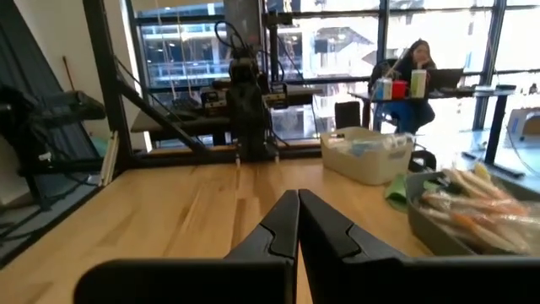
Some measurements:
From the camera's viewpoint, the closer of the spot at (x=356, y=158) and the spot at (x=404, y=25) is the spot at (x=356, y=158).
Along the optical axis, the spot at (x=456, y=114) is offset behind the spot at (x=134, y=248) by 3.51 metres.
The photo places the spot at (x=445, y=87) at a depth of 2.65 metres.
